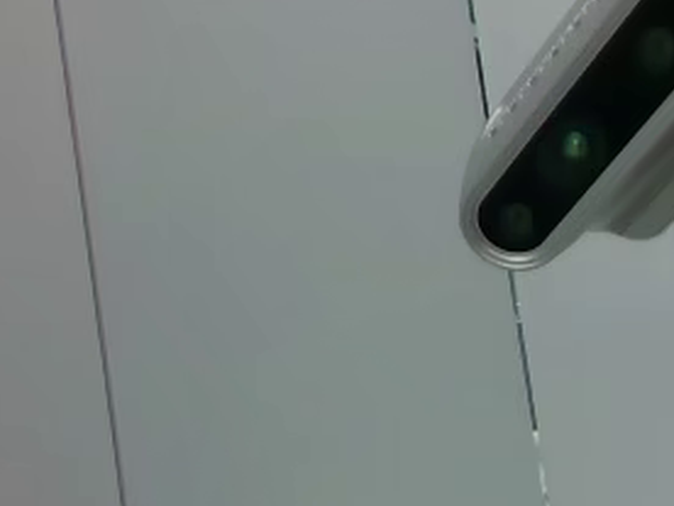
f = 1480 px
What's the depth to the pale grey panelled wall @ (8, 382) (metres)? 0.555 metres.
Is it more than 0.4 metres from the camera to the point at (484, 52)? Yep.
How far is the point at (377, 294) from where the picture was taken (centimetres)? 79.1 centimetres.
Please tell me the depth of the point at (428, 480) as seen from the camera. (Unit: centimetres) 80.1 centimetres.
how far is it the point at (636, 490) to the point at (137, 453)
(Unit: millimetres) 385 millimetres.
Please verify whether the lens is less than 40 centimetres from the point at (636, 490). Nope.
